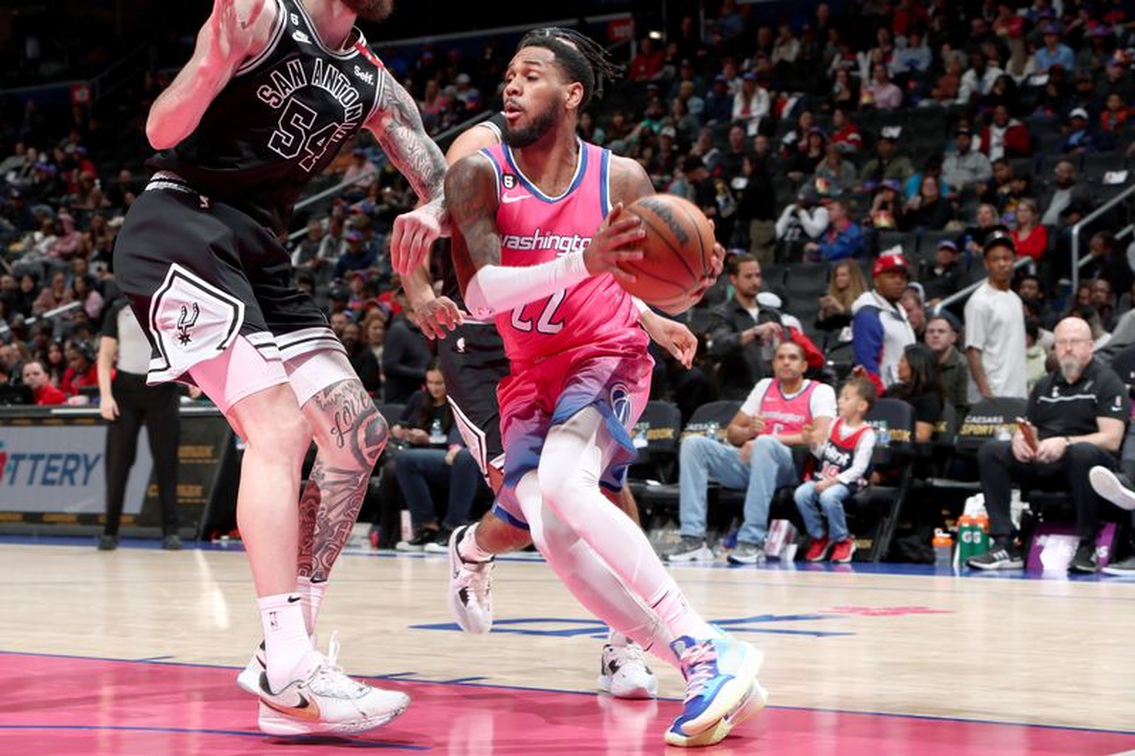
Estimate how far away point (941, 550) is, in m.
9.78
